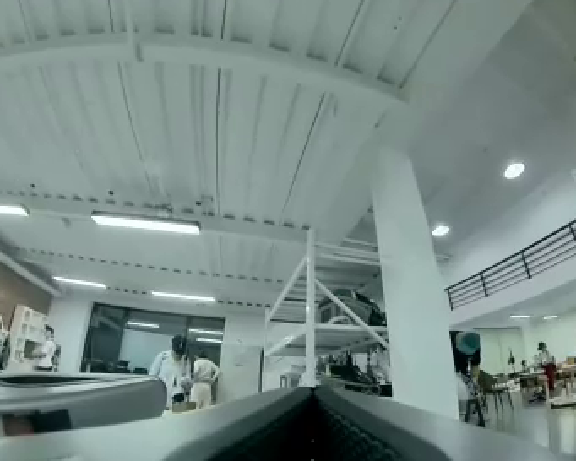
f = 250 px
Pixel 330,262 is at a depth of 1.64 meters.
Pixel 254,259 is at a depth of 4.17 meters.
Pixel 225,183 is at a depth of 2.66 meters.
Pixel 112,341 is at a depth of 5.13 meters.
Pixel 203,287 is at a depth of 5.14 meters.
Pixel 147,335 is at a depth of 5.34 meters.
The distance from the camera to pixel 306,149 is 2.22 meters.
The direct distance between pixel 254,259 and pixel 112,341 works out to 4.28 meters.
